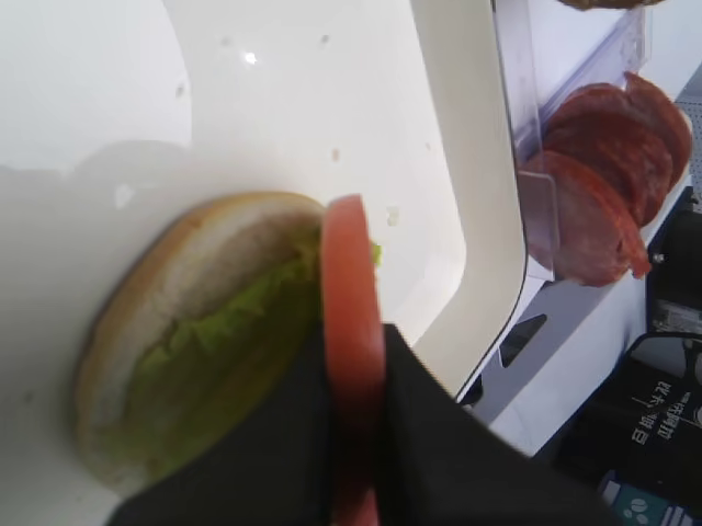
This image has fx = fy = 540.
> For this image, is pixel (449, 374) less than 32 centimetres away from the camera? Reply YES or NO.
YES
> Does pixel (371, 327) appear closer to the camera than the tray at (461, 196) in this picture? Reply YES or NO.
YES
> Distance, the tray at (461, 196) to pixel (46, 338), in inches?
Looks like 6.1 inches.
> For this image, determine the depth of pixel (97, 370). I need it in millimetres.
It's roughly 115 millimetres from the lens.
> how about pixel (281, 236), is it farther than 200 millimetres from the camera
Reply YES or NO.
NO
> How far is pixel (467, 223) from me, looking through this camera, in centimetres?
Estimated at 22.8 centimetres.
